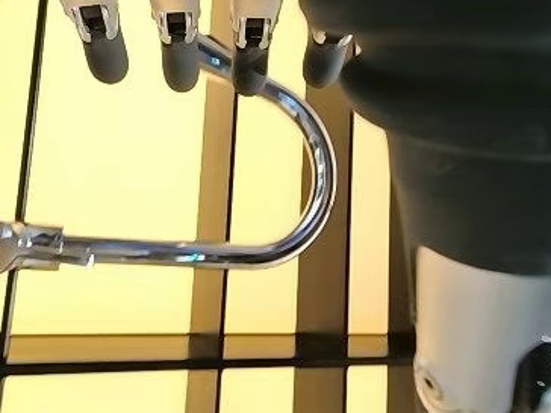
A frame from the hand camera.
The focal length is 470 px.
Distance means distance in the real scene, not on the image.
point (x=527, y=268) → point (x=91, y=50) length: 150 millimeters.
point (x=527, y=268) distance to camera: 76 millimeters.
point (x=426, y=139) distance to camera: 70 millimeters.
